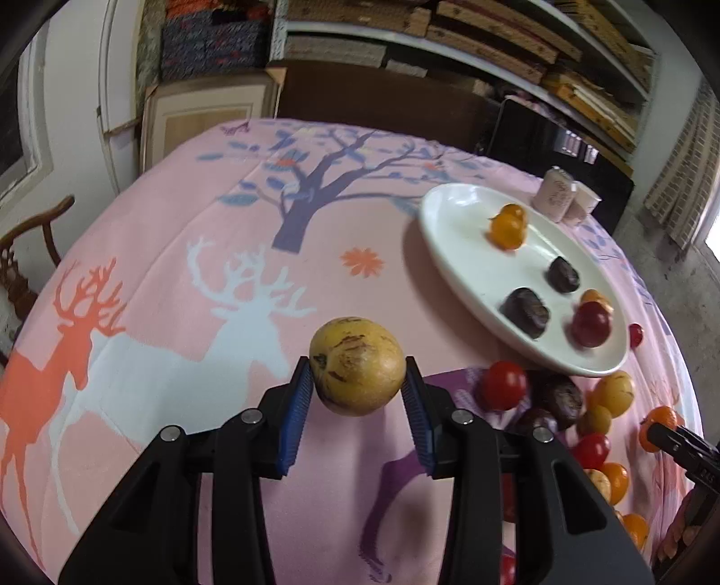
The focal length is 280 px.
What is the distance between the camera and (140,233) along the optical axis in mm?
184

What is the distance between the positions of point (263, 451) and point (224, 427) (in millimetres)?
15

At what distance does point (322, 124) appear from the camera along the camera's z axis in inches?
18.42

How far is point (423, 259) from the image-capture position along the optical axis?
23.2 centimetres

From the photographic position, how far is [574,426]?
0.471ft

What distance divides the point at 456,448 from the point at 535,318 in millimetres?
141

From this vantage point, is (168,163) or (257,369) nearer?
(257,369)

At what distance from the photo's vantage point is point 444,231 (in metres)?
0.245

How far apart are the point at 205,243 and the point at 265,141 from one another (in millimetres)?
273

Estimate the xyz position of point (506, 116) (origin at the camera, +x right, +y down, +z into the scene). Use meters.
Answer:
(0.593, -0.708, 0.797)

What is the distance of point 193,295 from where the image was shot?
0.525 feet

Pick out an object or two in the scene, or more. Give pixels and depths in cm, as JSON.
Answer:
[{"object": "white oval plate", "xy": [454, 211], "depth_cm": 27.3}, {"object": "yellow-brown melon-like fruit", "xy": [357, 365], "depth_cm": 9.5}]

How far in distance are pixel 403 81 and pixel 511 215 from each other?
0.938 m

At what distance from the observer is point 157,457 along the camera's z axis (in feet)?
0.173

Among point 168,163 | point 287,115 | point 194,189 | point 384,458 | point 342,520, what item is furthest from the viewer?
point 287,115

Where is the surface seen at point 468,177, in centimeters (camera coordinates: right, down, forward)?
(18.8, -19.9, 40.5)

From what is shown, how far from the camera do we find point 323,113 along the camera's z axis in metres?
0.903

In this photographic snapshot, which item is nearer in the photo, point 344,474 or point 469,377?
point 344,474
